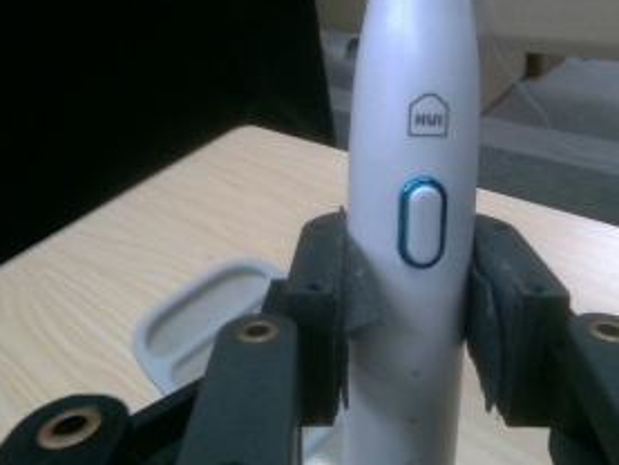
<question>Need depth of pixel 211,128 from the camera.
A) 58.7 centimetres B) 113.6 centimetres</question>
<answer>B)</answer>
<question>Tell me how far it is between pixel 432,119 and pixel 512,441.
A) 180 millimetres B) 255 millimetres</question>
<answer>B)</answer>
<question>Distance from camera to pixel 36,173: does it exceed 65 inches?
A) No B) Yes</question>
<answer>A)</answer>
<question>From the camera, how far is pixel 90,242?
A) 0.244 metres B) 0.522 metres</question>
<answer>B)</answer>
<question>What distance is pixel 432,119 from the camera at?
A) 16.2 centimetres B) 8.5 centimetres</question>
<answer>B)</answer>
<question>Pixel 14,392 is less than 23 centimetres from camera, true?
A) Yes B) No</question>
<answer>B)</answer>
